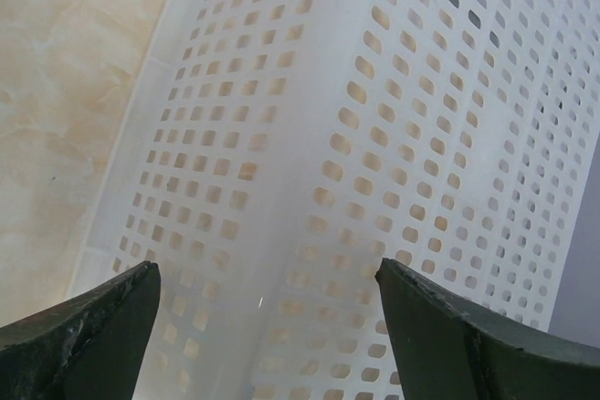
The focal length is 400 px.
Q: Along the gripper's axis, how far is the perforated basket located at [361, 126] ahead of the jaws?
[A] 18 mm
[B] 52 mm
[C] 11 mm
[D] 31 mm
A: [D]
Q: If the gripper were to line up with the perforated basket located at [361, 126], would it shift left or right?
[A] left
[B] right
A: [B]
